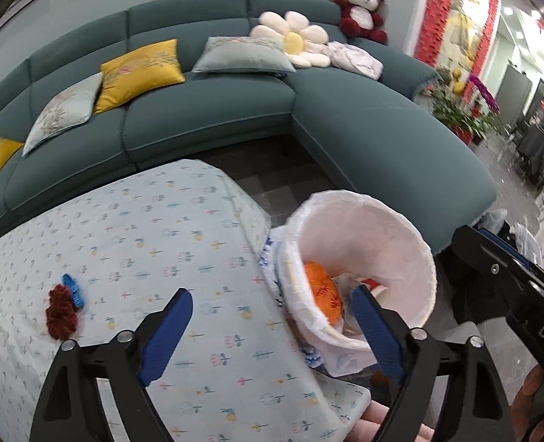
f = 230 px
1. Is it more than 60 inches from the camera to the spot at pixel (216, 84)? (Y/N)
N.
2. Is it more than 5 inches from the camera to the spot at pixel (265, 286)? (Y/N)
Y.
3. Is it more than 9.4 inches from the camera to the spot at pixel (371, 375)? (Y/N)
Y.
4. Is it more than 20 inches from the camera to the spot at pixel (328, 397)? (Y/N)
N.
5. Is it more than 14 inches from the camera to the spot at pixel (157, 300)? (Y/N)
N.
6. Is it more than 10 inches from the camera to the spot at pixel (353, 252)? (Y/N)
Y.
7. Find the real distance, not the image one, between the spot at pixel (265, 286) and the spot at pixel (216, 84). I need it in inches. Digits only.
32.5
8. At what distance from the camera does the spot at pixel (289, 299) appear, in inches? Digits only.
10.3
